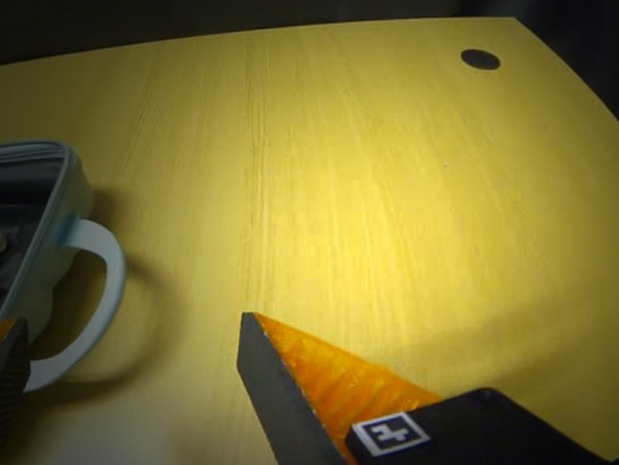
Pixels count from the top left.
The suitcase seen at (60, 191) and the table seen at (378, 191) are 27.2cm apart.
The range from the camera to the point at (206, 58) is 56.4cm.
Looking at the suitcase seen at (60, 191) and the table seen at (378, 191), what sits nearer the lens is the suitcase.
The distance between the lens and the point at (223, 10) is 58.2cm.
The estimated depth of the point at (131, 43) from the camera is 60.2cm.
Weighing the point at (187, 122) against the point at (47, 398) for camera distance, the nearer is the point at (47, 398).
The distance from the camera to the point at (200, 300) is 32.7cm.
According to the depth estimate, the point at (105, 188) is 40.1cm from the camera.
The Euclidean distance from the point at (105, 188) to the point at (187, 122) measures 13.3cm.
